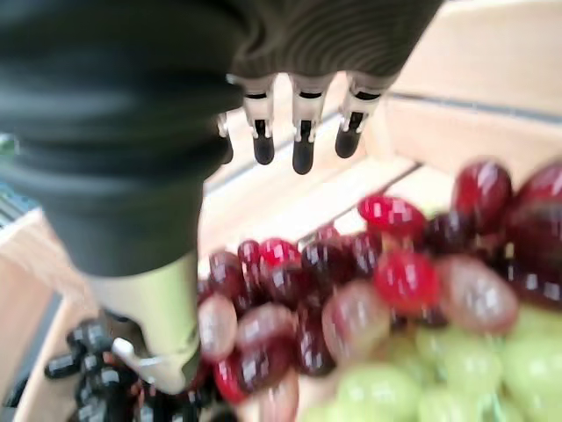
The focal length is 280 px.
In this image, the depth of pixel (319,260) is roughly 139 mm.
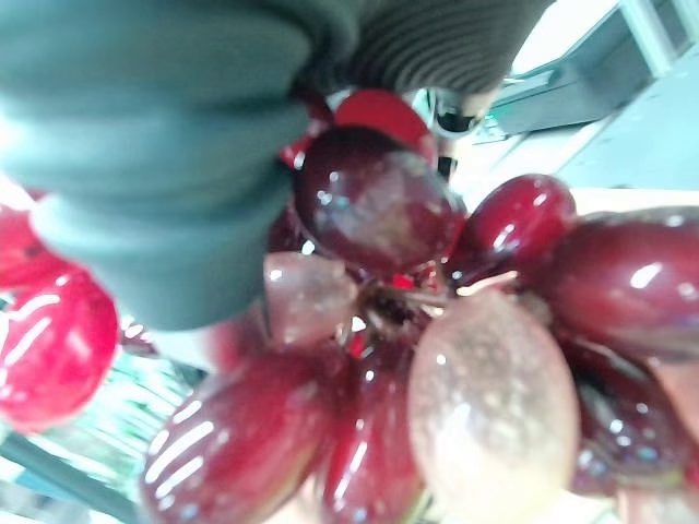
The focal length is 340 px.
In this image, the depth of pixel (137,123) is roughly 38 mm.
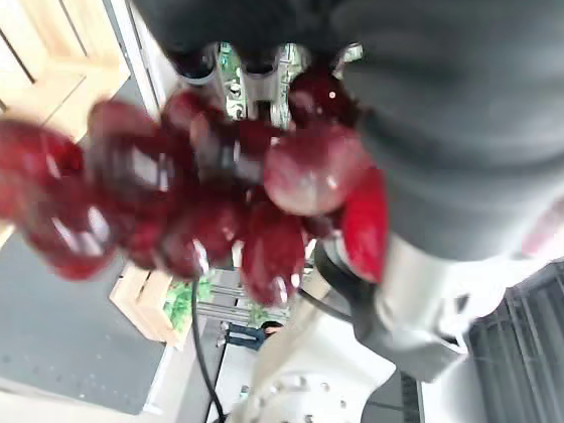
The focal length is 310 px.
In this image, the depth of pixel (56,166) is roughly 101 mm.
